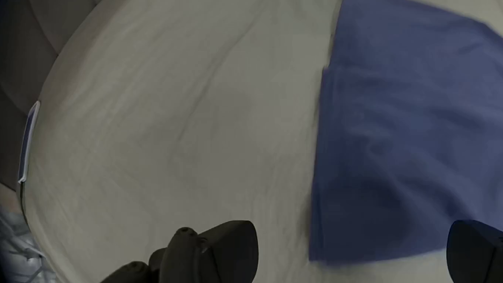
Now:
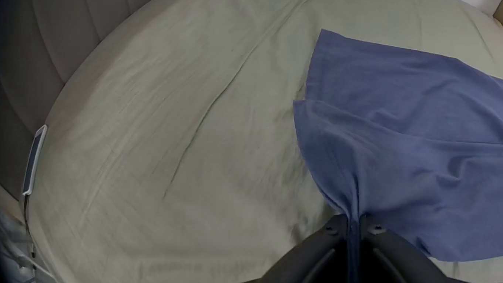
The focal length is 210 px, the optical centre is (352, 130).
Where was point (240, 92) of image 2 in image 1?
[260, 37]
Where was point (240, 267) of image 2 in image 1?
[267, 240]
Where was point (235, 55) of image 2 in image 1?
[251, 0]
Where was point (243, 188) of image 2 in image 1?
[268, 145]
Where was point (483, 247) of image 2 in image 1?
out of view
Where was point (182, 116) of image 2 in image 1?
[190, 65]
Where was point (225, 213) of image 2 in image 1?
[247, 176]
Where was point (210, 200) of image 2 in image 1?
[227, 160]
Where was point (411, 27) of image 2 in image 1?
out of view
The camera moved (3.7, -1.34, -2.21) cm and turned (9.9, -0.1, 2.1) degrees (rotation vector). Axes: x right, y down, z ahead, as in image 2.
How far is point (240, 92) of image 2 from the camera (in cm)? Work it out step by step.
Same point in image 1: (260, 37)
Lens distortion: too large to triangulate
Depth ≈ 23.6 cm
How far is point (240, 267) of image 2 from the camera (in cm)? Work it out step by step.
Same point in image 1: (267, 240)
Lens distortion: too large to triangulate
Depth ≈ 13.6 cm
